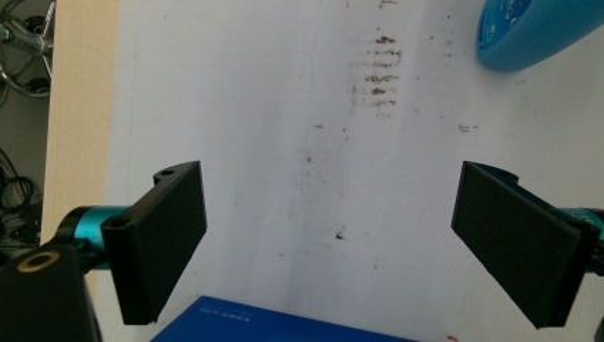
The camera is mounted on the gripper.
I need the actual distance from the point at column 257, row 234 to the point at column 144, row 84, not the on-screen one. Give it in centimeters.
18.6 cm
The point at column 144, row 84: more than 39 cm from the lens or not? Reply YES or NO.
NO
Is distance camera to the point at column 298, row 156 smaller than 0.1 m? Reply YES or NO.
NO
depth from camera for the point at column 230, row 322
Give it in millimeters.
267 mm
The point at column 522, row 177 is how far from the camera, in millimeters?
260 mm
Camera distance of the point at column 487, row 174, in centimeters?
9.3 cm
